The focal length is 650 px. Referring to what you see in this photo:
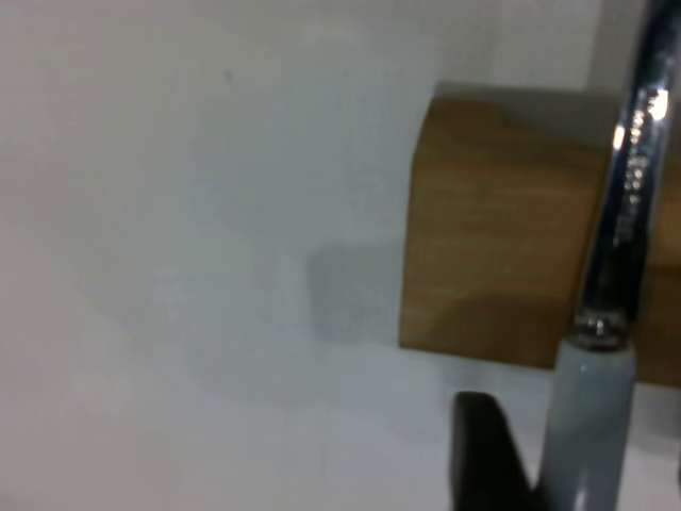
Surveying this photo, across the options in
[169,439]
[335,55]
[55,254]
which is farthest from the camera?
[169,439]

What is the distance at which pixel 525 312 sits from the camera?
10.2 centimetres

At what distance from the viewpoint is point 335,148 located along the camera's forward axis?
0.120m

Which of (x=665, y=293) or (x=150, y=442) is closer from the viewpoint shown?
(x=665, y=293)

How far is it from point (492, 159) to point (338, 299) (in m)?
0.052

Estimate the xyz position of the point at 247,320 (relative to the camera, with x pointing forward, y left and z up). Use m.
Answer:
(0.145, 0.020, -0.013)

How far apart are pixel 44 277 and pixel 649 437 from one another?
0.138 m

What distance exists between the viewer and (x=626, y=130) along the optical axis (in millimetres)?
91

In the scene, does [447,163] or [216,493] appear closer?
[447,163]

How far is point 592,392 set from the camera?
0.097 m

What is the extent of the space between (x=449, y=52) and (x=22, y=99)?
84mm

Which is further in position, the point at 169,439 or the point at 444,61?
the point at 169,439

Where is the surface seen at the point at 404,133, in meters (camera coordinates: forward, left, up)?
(0.116, -0.013, 0.023)

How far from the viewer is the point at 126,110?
126 millimetres

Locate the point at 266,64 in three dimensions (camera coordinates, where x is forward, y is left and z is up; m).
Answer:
(0.115, 0.012, 0.035)

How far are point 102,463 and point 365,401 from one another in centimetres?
8.1

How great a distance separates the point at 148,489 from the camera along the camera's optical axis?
0.181 metres

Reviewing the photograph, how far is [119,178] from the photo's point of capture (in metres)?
0.134

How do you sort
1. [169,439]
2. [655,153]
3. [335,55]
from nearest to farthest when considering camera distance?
[655,153] → [335,55] → [169,439]

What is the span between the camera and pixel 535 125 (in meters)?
0.112

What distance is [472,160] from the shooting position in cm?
9.6

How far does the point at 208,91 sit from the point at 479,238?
0.058 metres
